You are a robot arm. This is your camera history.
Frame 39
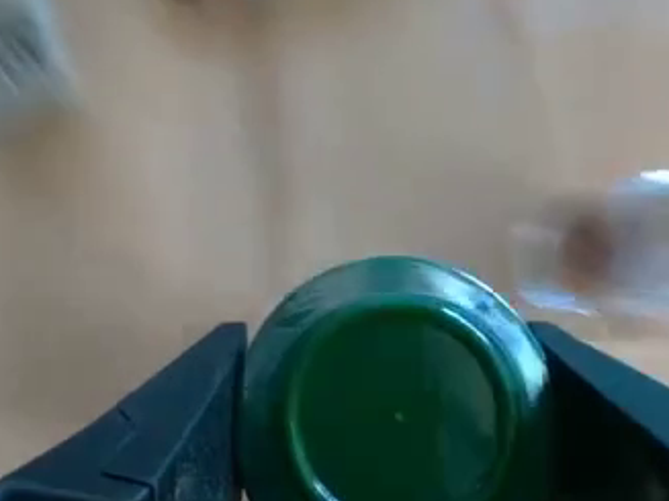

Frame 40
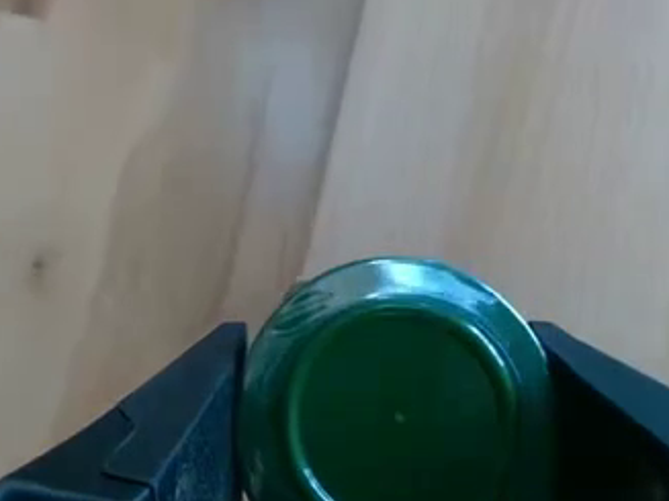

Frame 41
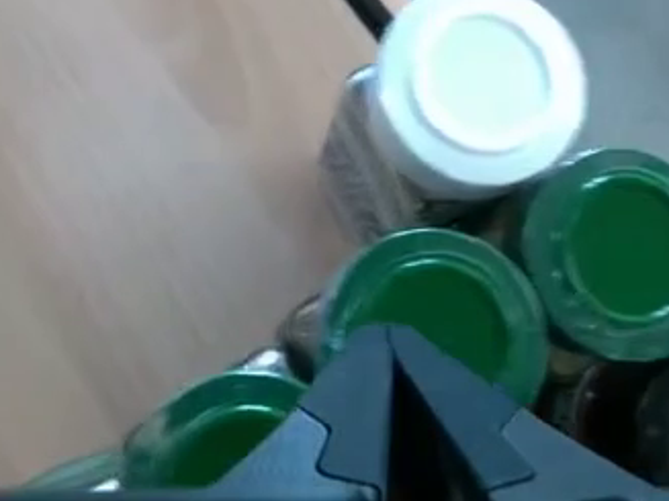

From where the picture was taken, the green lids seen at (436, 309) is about thirteen centimetres away.
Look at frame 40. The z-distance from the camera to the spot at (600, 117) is twenty-two centimetres.
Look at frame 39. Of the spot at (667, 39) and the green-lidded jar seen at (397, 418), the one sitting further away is the spot at (667, 39).
